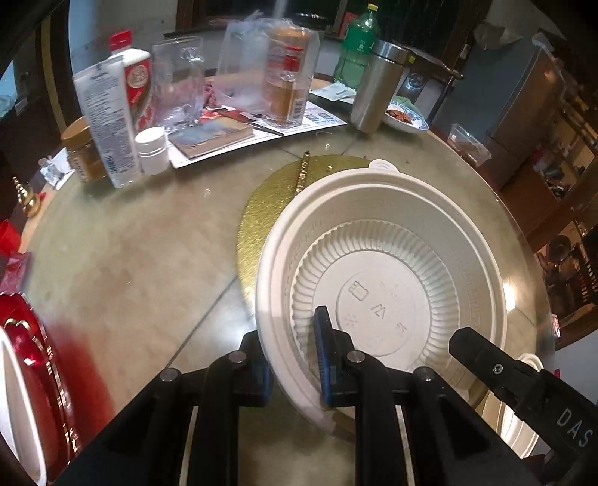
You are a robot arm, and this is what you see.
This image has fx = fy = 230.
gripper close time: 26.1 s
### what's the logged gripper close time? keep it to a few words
26.1 s

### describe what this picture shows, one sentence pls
A black gripper reaches over a table with an off-white ribbed bowl in front of it, and bottles, a glass mug and other household items sit along the far edge.

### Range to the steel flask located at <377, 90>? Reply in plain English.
Estimated at 12.2 inches.

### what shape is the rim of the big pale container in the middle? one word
Round

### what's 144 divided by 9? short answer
It's 16

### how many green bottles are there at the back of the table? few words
Just one

